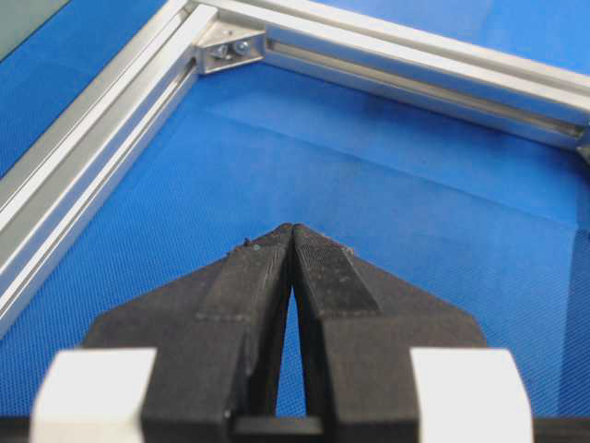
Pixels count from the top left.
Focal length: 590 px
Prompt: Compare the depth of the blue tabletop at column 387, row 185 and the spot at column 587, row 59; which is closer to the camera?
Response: The blue tabletop at column 387, row 185

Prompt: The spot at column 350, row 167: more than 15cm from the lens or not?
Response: Yes

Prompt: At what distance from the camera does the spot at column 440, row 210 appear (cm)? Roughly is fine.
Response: Approximately 28cm

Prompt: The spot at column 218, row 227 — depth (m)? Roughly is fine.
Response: Approximately 0.27m

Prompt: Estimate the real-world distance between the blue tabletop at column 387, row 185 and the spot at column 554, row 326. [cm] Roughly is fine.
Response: Approximately 10cm

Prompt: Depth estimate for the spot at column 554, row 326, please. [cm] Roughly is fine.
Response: Approximately 24cm

